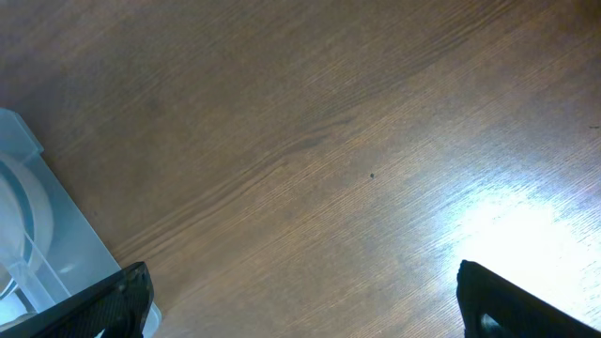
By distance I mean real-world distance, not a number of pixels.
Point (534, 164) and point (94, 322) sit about 44.3 cm from each other.
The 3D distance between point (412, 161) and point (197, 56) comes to 29.9 cm.
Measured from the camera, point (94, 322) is 7.1 cm away.
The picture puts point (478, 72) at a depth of 36.4 cm.
